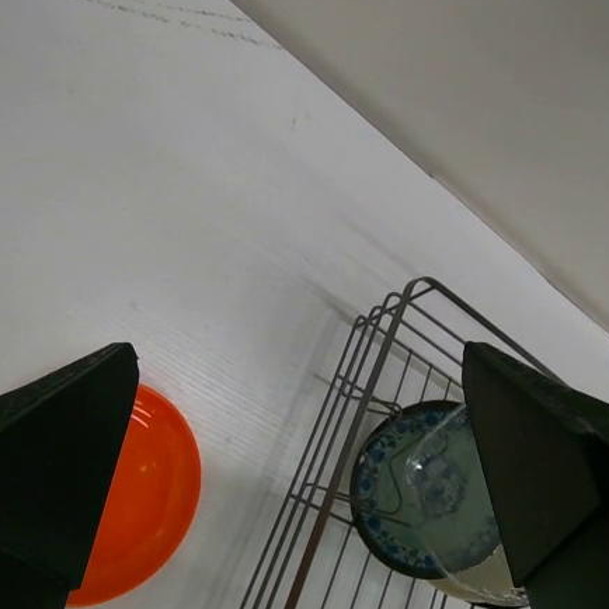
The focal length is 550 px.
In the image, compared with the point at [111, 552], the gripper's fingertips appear higher.
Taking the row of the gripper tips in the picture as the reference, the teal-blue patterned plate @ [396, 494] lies below it.
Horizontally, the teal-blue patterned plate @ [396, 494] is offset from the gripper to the right.
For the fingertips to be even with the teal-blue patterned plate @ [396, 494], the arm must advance 80 mm.
